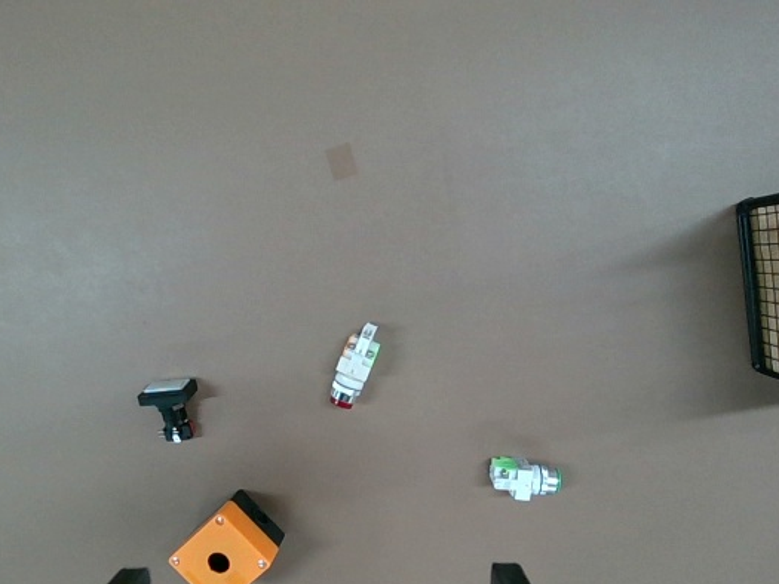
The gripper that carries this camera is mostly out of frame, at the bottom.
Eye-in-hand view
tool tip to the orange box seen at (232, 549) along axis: 375 mm
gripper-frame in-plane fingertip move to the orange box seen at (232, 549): 114 mm left, 151 mm down
